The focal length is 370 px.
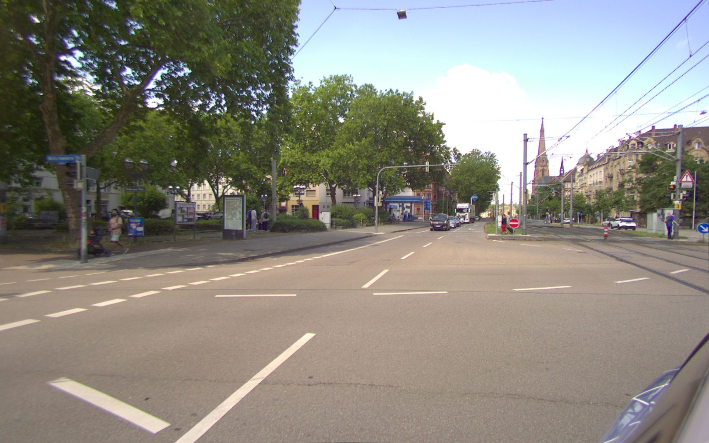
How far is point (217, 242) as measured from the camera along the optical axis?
1787 centimetres

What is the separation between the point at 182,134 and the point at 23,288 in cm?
2040

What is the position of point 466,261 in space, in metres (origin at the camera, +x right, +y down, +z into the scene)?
(3.85, 1.40, 12.12)

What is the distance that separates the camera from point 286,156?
180 ft

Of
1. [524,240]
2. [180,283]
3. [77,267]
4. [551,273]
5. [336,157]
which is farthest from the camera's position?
[336,157]

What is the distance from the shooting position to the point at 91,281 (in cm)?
846

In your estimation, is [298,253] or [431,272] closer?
[431,272]

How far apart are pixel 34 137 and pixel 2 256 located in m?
12.5

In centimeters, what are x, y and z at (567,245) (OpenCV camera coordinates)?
(1070, 135, 1806)

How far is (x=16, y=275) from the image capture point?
9.59 meters

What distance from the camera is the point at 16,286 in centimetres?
765

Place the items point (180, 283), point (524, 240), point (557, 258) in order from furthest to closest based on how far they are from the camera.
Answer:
point (524, 240), point (557, 258), point (180, 283)

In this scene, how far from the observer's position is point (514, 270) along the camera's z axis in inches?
398

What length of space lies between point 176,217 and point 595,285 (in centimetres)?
1785

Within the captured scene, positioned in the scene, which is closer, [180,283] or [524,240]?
[180,283]

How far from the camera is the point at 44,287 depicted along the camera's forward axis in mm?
7465

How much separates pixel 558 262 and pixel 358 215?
3219 centimetres

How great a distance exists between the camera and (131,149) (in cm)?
4662

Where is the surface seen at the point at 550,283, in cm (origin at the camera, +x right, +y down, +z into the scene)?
(477, 153, 873)

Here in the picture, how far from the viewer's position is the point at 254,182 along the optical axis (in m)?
59.9

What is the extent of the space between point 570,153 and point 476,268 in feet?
72.0

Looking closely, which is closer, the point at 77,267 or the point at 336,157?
the point at 77,267

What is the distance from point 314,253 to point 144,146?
36.4m
